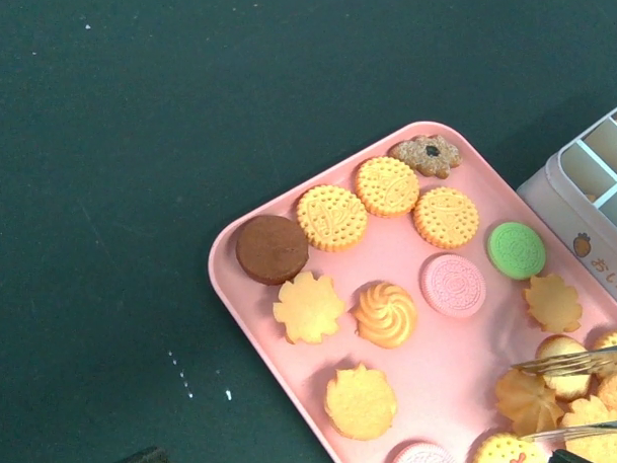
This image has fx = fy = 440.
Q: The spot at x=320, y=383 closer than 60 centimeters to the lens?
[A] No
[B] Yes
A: B
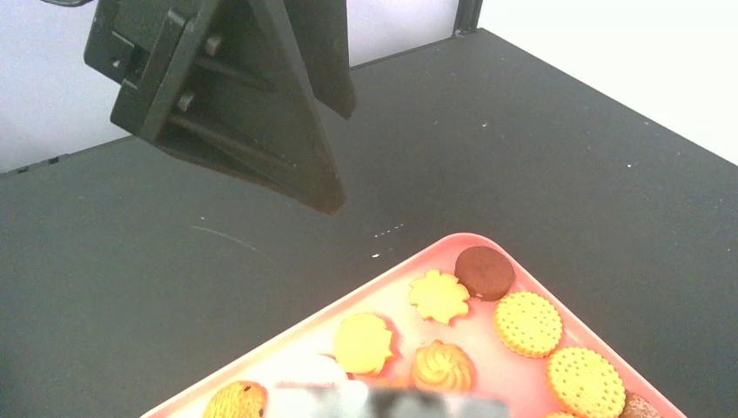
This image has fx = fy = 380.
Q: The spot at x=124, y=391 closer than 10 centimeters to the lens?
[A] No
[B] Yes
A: A
